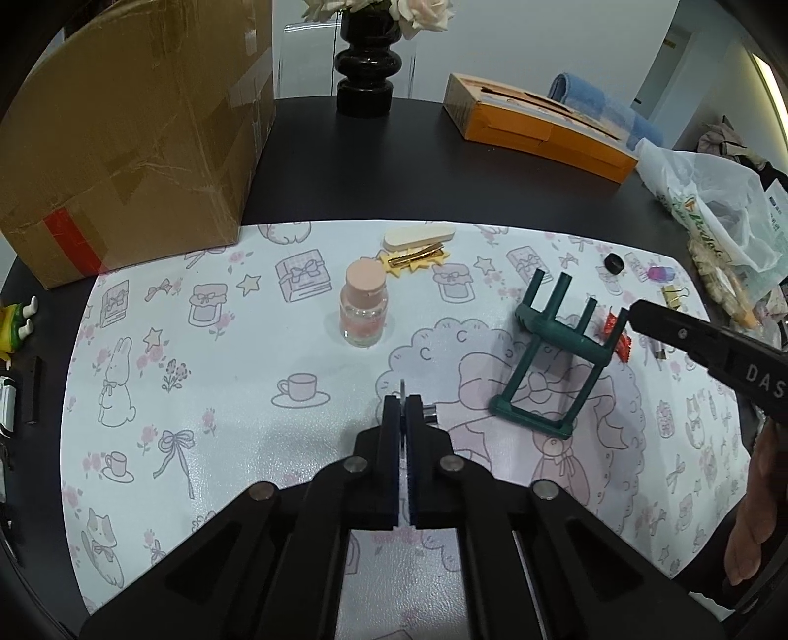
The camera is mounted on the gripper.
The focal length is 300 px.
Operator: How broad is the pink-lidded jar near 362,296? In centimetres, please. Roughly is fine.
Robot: 2 cm
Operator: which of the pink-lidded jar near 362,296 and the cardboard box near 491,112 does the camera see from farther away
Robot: the cardboard box
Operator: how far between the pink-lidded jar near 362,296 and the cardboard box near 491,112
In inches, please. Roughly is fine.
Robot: 12 in
